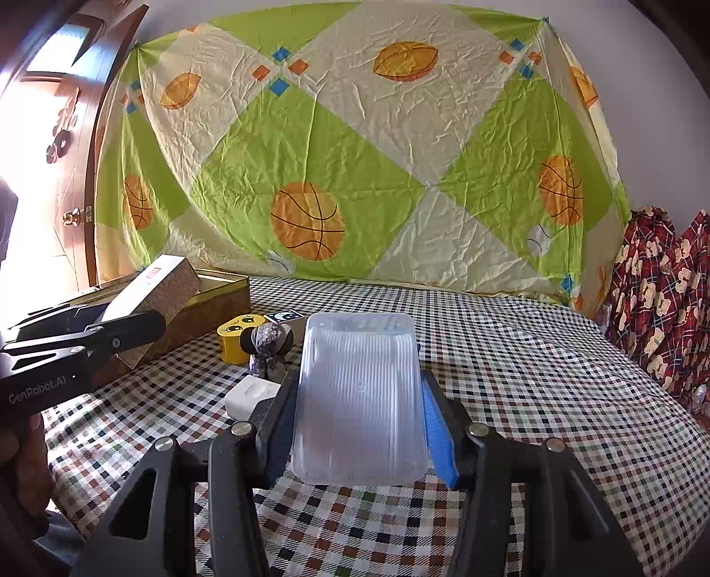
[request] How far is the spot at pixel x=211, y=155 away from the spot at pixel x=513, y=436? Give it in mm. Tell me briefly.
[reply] Going straight from the spot at pixel x=211, y=155 to the spot at pixel x=513, y=436 covers 694 millimeters.
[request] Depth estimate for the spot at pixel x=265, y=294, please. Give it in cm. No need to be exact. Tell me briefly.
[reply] From where the picture was taken, the spot at pixel x=265, y=294 is about 47 centimeters away.
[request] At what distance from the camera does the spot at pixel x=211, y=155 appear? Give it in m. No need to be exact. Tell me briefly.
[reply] The camera sees the spot at pixel x=211, y=155 at a depth of 0.48 meters.
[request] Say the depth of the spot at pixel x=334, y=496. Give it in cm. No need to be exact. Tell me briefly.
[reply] The distance from the camera to the spot at pixel x=334, y=496 is 12 centimeters.
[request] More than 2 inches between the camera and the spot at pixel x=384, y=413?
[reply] yes
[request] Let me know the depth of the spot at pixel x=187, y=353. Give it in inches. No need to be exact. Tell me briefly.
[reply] The z-distance from the camera to the spot at pixel x=187, y=353 is 10 inches.
